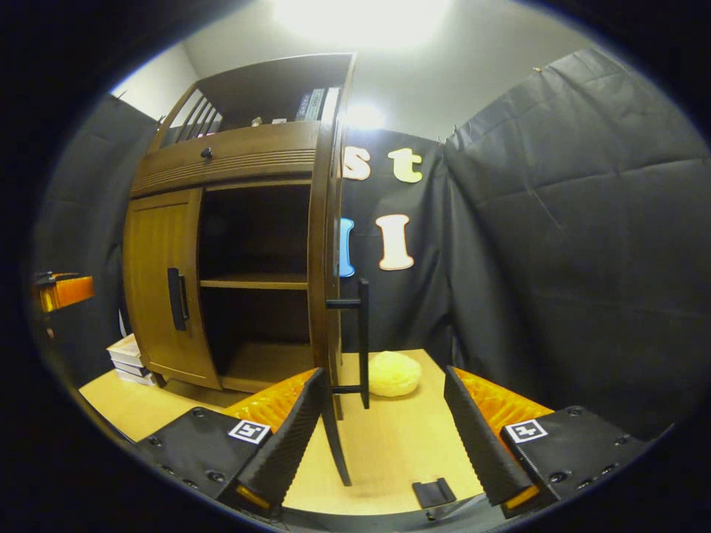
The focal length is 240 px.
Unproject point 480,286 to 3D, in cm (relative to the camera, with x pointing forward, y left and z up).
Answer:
(90.9, -52.8, -9.8)

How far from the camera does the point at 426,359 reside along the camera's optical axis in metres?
0.829

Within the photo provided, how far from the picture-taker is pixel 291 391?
110mm

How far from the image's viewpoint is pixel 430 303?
1.229 m

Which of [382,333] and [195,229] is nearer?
[195,229]

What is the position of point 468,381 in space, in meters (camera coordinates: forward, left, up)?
(0.108, -0.062, -0.074)

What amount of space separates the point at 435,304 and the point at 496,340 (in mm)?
468

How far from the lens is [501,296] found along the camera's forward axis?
79.0cm

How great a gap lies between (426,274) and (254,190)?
1032 mm

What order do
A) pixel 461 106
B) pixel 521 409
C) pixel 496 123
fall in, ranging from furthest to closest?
pixel 461 106 > pixel 496 123 > pixel 521 409

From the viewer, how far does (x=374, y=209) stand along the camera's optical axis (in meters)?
1.219

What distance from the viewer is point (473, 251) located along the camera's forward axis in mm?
967

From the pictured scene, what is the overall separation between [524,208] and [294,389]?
80.6cm

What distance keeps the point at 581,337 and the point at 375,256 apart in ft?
3.283

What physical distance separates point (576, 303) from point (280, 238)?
86.5 centimetres

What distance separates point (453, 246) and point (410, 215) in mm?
321

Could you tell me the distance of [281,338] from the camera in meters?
0.823

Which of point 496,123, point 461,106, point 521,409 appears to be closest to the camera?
point 521,409

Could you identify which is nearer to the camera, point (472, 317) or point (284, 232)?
point (284, 232)

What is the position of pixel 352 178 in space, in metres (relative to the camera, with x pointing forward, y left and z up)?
(1.166, 0.024, 0.523)

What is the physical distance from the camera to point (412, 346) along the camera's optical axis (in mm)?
1239

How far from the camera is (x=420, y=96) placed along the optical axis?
1269mm

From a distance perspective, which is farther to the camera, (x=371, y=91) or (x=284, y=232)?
(x=371, y=91)
